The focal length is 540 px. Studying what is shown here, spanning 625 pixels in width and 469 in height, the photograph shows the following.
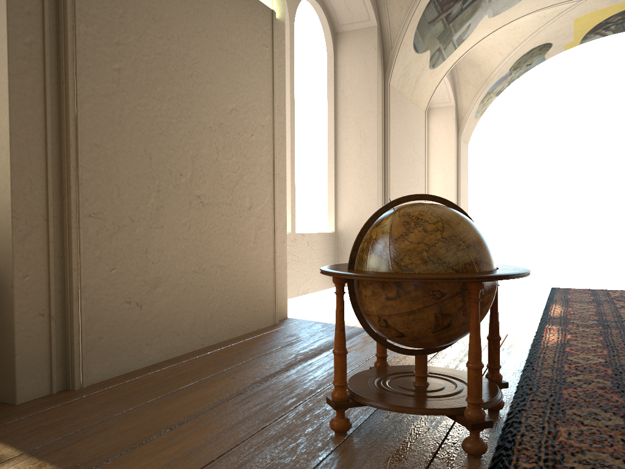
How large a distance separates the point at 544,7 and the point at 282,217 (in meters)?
11.0

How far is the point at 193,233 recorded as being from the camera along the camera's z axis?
5438mm

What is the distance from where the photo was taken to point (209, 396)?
13.0ft

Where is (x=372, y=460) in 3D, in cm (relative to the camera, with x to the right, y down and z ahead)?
(32, 114, 287)

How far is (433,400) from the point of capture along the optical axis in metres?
3.10

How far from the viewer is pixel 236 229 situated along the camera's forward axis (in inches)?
242

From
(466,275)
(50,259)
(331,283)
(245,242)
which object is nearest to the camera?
(466,275)

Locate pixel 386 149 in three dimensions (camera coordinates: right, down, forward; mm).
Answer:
(1530, -1967, 11163)

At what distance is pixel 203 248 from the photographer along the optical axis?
5.59 meters

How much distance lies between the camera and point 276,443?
10.2ft

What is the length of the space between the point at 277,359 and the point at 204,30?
3412 millimetres

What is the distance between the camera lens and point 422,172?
13.7 m

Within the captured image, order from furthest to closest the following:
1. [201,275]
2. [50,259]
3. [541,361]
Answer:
[201,275], [541,361], [50,259]

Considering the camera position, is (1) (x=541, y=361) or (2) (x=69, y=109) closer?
(2) (x=69, y=109)

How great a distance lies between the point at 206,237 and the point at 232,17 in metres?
2.50

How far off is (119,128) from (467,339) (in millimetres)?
4131

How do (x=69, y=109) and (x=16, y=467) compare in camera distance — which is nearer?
(x=16, y=467)

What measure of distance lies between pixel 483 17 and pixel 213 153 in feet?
32.5

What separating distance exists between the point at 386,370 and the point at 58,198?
2760 millimetres

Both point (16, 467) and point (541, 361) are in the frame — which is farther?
point (541, 361)

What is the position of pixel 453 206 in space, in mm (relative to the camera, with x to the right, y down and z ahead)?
(904, -251, 3463)

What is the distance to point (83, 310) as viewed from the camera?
4208mm

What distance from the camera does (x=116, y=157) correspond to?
4521 millimetres
